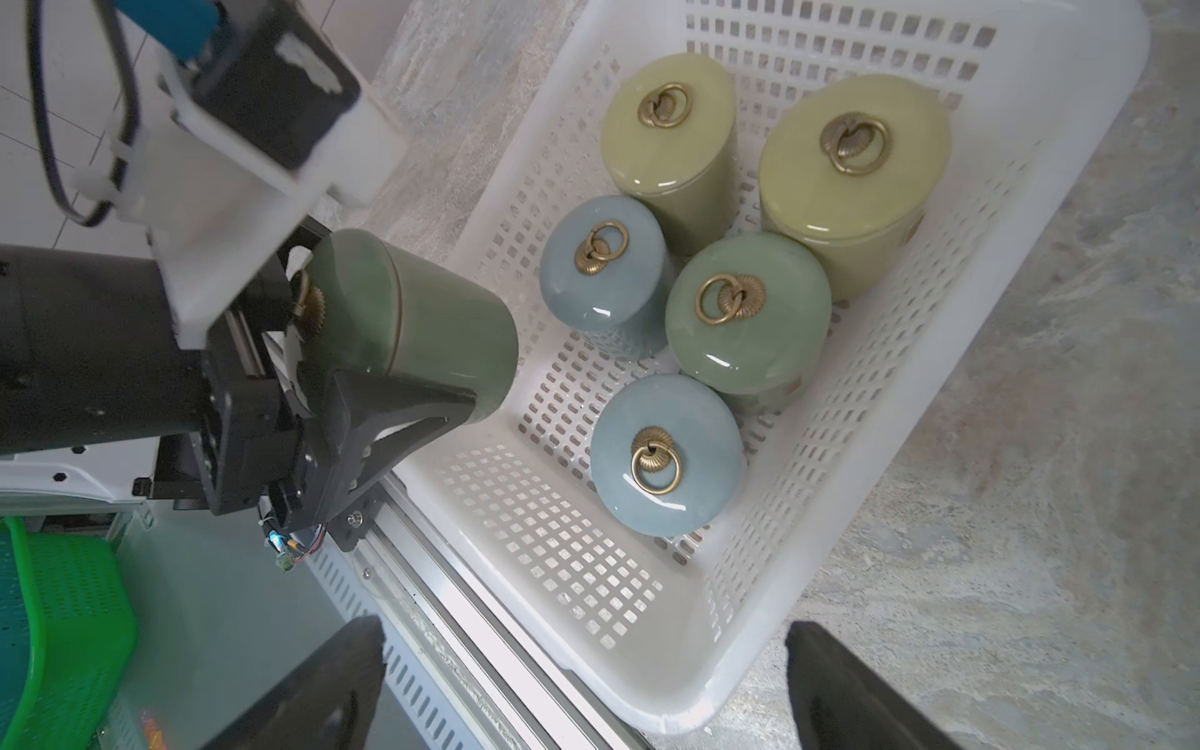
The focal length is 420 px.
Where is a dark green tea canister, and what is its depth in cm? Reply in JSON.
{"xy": [429, 324], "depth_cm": 18.9}
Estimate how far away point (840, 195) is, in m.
0.199
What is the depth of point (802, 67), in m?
0.242
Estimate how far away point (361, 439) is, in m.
0.161
